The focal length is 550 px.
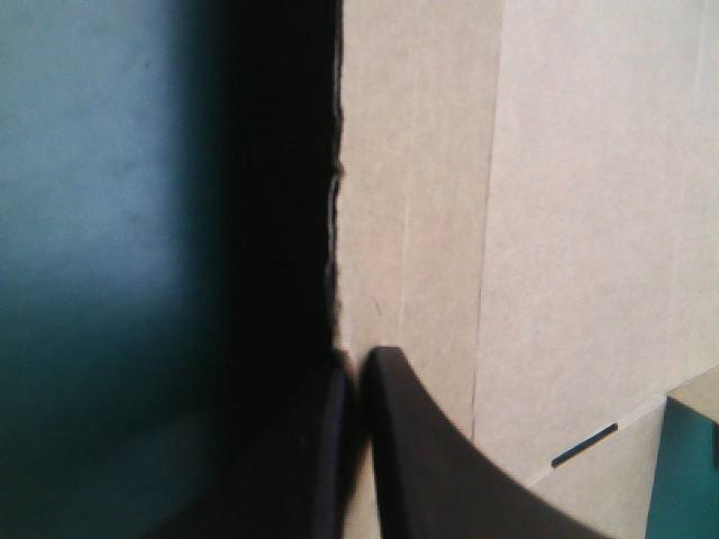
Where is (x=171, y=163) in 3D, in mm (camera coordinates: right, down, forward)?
(-37, -16, 113)

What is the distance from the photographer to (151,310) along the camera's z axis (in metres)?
0.12

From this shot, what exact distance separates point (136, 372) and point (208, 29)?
0.235 feet

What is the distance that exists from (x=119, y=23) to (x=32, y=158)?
1.19 inches

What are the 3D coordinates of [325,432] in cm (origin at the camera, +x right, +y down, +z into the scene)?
(-0.4, 2.8, 8.3)

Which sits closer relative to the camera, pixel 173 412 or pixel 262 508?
pixel 262 508

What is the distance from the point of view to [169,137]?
0.11 m

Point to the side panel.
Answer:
(416, 168)

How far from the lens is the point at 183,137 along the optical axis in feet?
0.38

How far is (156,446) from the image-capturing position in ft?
0.39

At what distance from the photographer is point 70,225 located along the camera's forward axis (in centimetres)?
10.4

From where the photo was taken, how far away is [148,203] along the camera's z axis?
112 mm

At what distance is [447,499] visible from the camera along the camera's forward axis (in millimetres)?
65

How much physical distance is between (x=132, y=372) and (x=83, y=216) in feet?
0.11

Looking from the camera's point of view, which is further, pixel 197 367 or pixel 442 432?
pixel 197 367

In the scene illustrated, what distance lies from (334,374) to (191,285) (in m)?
0.04

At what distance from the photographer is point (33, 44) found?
0.10 meters
